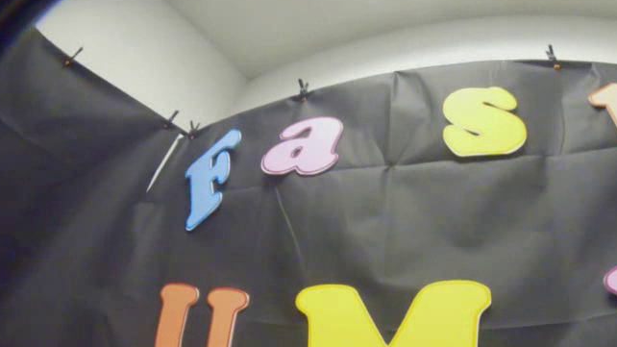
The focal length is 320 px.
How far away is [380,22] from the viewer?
5.905 feet

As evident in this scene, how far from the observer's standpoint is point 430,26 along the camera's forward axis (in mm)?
1662

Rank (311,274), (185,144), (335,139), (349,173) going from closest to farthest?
1. (311,274)
2. (349,173)
3. (335,139)
4. (185,144)

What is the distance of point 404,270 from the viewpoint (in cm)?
46.7

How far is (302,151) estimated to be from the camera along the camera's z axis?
2.663 ft

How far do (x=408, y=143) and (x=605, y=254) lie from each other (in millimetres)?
485

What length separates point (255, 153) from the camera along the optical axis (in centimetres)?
91.0

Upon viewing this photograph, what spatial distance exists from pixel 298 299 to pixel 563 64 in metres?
0.95

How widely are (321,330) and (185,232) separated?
54.1 centimetres

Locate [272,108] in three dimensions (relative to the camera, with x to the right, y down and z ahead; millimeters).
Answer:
(-138, -264, 1059)

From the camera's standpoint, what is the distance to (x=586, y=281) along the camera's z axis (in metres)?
0.30

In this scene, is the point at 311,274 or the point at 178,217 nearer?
the point at 311,274

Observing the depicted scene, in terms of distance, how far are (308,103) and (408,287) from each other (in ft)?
2.41

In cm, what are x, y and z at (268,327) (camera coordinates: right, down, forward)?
(-9.5, 32.2, 51.8)

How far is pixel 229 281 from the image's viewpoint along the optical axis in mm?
638

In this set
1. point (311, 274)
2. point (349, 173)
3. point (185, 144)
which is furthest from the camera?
point (185, 144)

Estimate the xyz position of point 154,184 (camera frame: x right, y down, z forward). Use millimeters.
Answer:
(-610, 1, 1082)

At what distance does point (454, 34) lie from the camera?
1.49m

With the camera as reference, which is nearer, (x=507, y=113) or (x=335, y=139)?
(x=507, y=113)

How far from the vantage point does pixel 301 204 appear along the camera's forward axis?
679mm

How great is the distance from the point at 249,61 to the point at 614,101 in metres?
2.25

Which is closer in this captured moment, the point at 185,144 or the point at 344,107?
the point at 344,107

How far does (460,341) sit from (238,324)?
1.444ft
